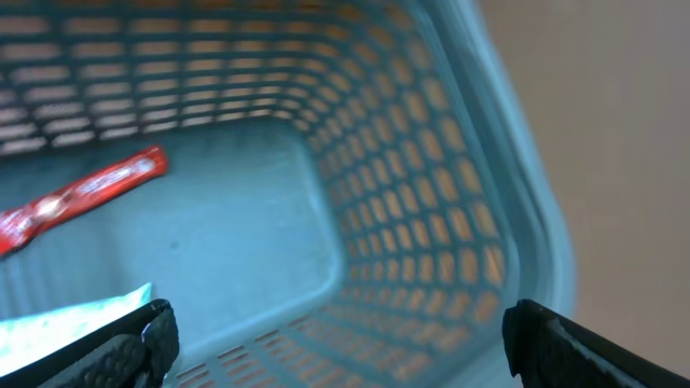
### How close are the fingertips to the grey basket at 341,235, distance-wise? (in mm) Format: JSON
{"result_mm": 328}

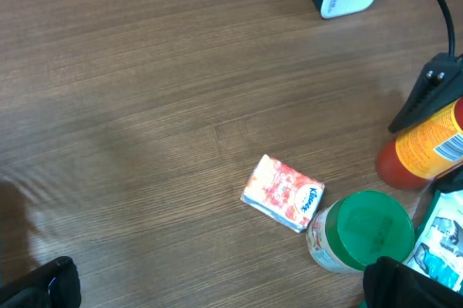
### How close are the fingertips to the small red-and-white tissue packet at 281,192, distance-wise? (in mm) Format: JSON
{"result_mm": 228}

